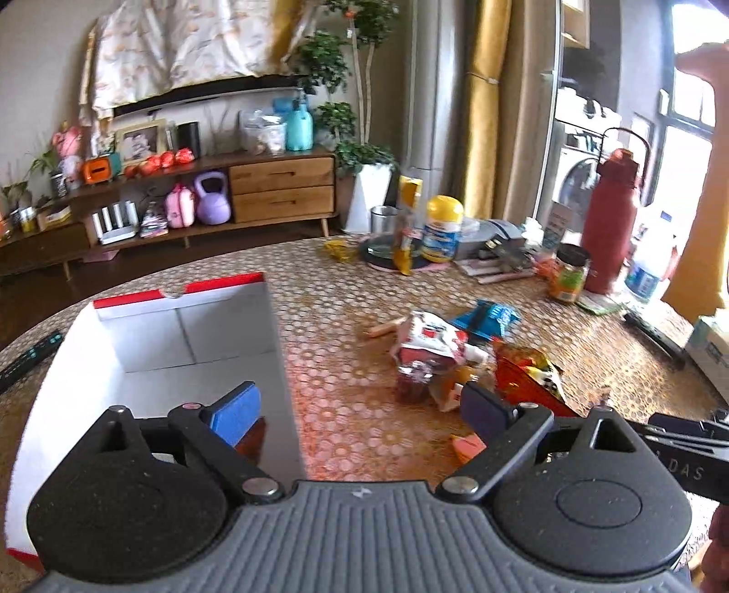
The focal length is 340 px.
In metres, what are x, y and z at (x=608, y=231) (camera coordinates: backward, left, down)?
(-0.468, -0.428, -0.125)

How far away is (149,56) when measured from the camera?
1139mm

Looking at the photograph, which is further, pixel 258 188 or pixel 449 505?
pixel 258 188

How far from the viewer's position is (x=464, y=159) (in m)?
1.531

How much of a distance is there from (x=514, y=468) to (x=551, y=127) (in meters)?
1.710

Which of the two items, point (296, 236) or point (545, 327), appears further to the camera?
point (296, 236)

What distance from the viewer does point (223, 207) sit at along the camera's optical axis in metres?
1.525

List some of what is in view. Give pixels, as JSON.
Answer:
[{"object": "box", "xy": [278, 338]}, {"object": "dark reddish packet", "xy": [253, 440]}]

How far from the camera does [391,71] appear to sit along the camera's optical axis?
1.487m

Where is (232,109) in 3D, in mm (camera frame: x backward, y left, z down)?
(-1545, 702, -1059)

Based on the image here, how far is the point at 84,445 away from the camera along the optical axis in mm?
61

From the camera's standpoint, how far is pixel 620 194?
430mm

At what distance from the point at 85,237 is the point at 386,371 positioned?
1.815 m

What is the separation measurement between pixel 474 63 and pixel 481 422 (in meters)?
1.715

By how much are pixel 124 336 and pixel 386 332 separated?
31.6cm

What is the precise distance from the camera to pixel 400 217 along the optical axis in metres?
0.521

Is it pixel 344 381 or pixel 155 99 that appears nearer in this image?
pixel 344 381

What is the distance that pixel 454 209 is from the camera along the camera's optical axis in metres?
0.531
